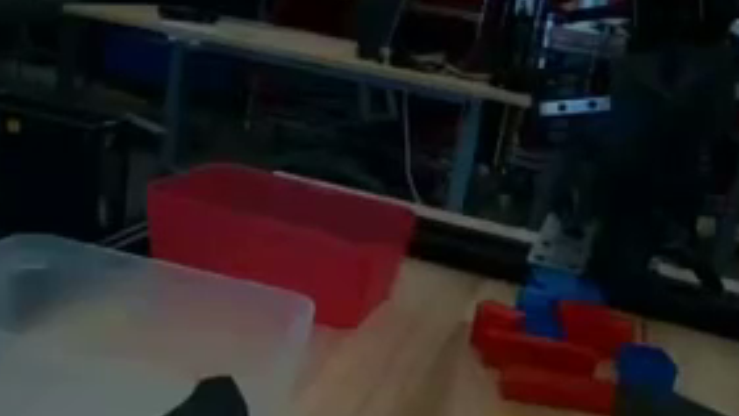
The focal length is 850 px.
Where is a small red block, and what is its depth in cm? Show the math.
Position in the image: (600, 330)
Edge pixels: (557, 313), (626, 341)
Size in the image = sqrt((626 - 557)**2 + (341 - 313)**2) = 74 px
Real size ~ 5.4 cm
Distance = focal length * real size / size in the image = 850 * 5.4 / 74 = 62.0 cm
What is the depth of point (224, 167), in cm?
72.9
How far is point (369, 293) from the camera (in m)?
0.611
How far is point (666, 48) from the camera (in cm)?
56.1
